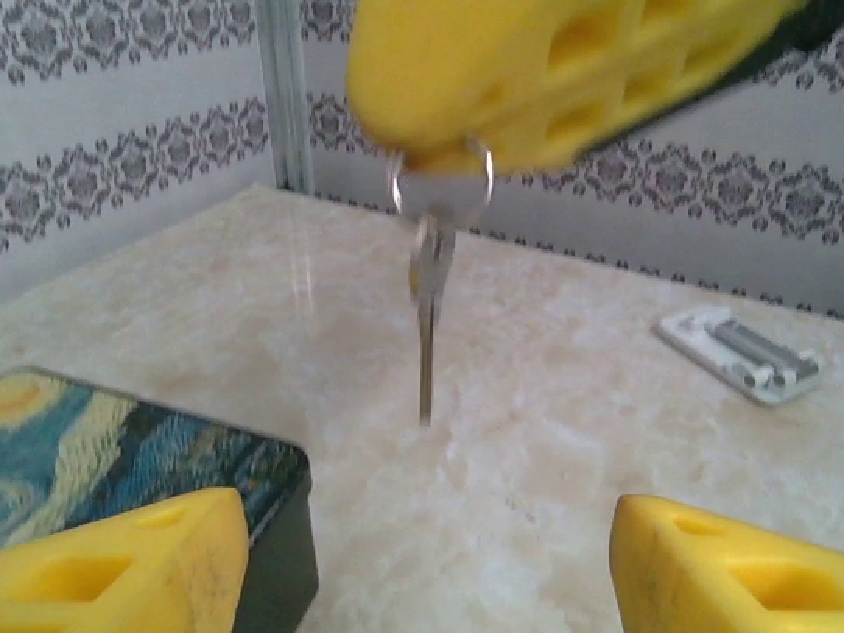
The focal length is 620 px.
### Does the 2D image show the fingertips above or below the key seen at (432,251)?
below

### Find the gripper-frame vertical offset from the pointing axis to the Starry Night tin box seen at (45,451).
down: 4.0 inches

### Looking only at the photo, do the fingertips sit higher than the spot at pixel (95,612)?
yes

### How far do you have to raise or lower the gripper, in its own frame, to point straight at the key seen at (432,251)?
up: 1.4 inches

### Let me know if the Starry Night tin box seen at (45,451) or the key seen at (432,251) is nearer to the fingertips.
key

